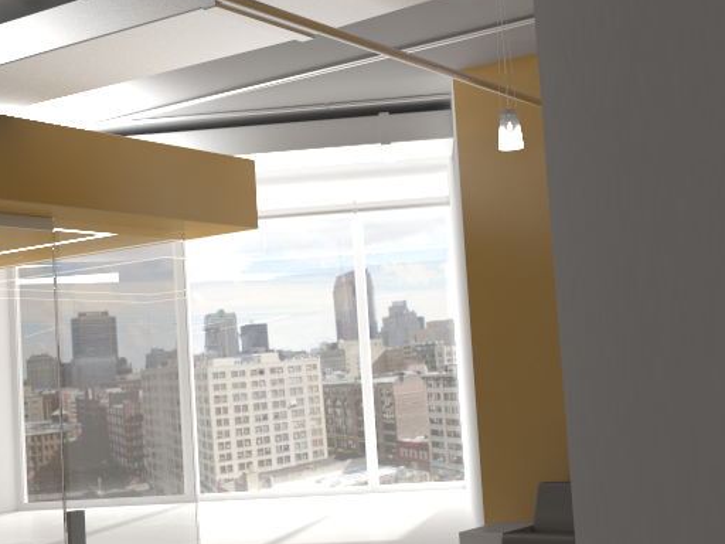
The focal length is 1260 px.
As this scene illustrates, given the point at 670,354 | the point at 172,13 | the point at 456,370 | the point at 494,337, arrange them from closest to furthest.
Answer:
the point at 670,354, the point at 172,13, the point at 494,337, the point at 456,370

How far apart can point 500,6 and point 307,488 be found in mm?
11751

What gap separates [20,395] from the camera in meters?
10.4

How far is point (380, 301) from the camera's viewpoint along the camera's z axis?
19.7 meters

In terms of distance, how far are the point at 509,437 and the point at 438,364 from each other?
829cm

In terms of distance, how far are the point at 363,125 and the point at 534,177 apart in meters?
2.37

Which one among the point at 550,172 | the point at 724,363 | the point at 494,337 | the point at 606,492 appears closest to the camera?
the point at 724,363

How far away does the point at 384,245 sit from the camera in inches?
777

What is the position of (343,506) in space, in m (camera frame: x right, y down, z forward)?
(-0.27, 3.27, 17.54)

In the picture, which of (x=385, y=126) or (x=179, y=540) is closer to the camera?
(x=179, y=540)

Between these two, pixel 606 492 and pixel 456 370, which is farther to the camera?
pixel 456 370

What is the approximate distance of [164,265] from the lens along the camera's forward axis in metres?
12.1

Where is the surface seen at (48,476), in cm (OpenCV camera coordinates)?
(-268, 175, 1058)

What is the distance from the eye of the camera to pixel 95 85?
942 centimetres

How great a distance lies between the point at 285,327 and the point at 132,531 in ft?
28.1

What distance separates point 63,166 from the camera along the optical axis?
1041 centimetres

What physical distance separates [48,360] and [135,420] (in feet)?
3.84

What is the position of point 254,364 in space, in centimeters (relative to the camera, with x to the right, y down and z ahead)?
(-171, 146, 1970)

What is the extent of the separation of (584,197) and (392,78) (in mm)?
9250

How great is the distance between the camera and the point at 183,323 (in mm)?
12216

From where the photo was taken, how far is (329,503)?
1808 cm

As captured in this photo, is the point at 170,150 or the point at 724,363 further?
the point at 170,150

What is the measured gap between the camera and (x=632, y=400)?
2.24 meters
